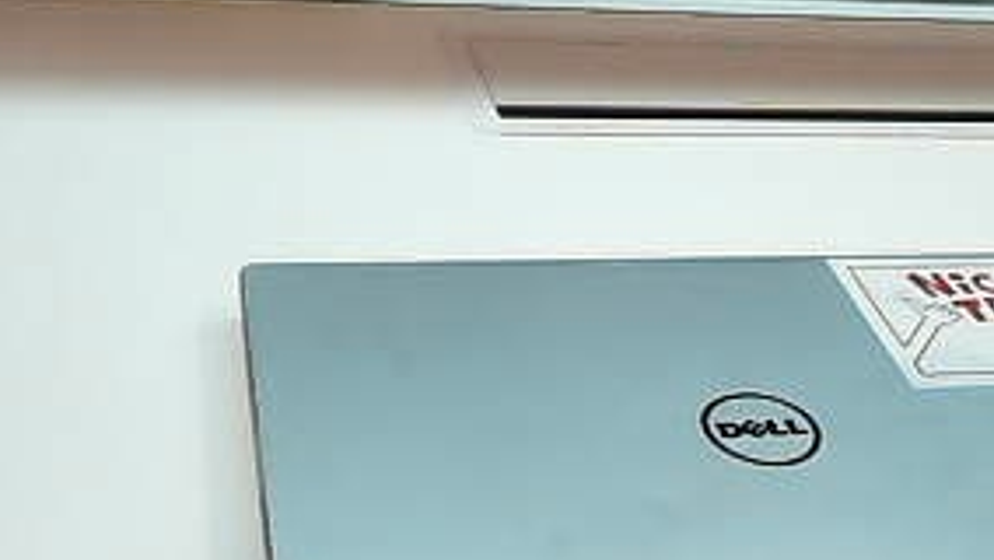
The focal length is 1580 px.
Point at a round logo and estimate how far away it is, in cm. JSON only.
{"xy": [747, 425], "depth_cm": 52.5}
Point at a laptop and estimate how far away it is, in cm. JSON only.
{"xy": [600, 509], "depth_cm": 47.8}
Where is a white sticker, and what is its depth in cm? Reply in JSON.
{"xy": [967, 320], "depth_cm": 60.5}
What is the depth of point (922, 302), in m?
0.611
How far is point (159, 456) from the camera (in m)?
0.504
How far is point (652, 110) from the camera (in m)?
0.780
